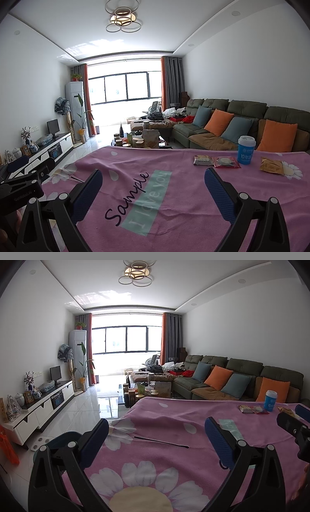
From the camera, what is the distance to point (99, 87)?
4448 mm

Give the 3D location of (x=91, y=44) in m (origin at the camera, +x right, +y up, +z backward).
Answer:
(-1.430, 1.896, -2.169)

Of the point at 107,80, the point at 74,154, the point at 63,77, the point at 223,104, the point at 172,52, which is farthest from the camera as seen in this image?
the point at 107,80

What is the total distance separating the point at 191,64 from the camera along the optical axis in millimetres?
3161

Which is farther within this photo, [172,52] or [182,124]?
[172,52]

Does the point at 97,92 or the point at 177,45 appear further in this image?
the point at 97,92

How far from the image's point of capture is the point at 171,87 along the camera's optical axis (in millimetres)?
3742

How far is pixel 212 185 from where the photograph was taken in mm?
82

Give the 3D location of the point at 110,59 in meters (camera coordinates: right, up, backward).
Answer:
(-1.333, 2.047, -3.279)

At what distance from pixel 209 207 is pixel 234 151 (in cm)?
26.4

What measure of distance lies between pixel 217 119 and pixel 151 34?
2160 millimetres

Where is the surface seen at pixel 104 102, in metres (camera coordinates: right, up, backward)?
(-1.966, 0.954, -4.604)

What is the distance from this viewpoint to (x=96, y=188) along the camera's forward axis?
83 mm

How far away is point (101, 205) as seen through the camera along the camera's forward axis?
7.56 inches

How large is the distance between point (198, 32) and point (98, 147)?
10.787 feet

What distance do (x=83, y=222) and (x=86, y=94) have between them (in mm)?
3797

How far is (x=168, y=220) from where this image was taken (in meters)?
0.159

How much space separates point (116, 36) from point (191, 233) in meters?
2.972

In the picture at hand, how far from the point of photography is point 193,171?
0.978 ft

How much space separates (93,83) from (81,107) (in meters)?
1.821

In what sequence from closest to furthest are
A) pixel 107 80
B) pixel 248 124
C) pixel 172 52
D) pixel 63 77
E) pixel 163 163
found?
1. pixel 163 163
2. pixel 248 124
3. pixel 63 77
4. pixel 172 52
5. pixel 107 80

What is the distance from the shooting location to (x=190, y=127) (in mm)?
2118

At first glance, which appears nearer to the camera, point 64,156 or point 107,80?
point 64,156
